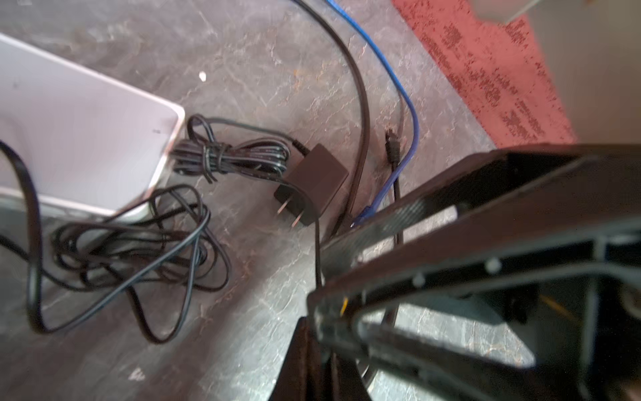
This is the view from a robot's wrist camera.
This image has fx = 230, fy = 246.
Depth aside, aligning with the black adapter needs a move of 0.3 cm to the right and 2.9 cm up.
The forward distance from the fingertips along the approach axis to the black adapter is 9.3 cm.
